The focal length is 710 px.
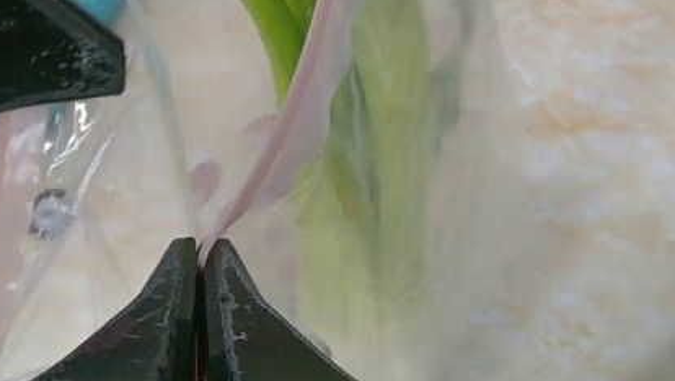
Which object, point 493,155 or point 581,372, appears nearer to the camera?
point 581,372

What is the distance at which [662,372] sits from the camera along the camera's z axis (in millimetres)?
414

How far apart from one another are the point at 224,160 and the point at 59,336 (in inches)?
6.69

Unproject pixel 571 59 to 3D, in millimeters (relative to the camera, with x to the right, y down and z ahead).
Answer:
(150, -87, 487)

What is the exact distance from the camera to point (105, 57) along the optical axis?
0.610 feet

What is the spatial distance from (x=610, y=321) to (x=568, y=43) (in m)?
0.18

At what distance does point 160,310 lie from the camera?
98mm

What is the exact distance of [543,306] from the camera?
17.12 inches

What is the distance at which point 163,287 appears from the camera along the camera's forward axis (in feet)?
0.35

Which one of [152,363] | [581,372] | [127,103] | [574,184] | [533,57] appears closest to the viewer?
[152,363]

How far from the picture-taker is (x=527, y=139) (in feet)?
1.55

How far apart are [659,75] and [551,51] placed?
65 millimetres

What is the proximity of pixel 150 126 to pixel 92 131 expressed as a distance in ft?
0.16

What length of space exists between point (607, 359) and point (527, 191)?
0.346 feet

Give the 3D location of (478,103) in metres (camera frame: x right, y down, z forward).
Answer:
(0.091, -0.059, 0.487)

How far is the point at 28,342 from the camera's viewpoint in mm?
476

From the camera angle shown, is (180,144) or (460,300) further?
(180,144)

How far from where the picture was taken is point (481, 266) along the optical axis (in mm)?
448

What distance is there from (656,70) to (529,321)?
180 mm

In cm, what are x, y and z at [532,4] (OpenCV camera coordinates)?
(13.2, -12.9, 50.6)

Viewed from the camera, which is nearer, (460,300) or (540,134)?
(460,300)

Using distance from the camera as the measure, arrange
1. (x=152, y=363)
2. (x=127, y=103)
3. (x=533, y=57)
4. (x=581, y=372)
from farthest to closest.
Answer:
(x=127, y=103) → (x=533, y=57) → (x=581, y=372) → (x=152, y=363)

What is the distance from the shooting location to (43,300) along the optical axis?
0.49 metres
